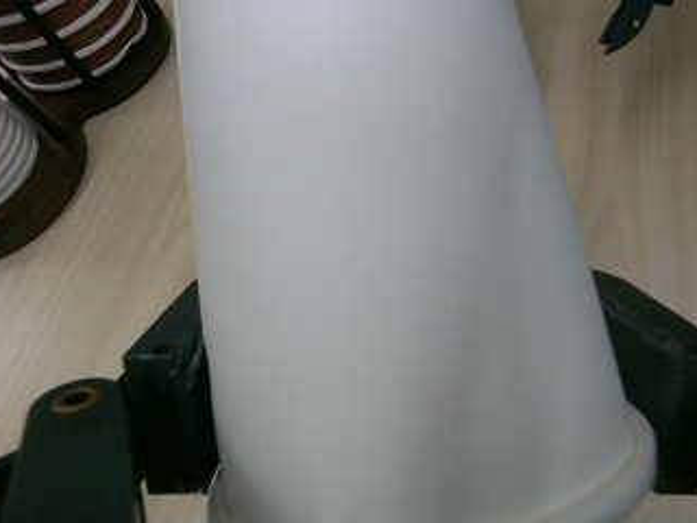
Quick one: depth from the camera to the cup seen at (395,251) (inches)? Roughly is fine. approx. 2 inches
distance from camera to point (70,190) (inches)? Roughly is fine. approx. 10 inches
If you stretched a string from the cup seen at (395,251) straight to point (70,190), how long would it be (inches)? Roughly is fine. approx. 10 inches
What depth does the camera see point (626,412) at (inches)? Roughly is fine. approx. 3 inches
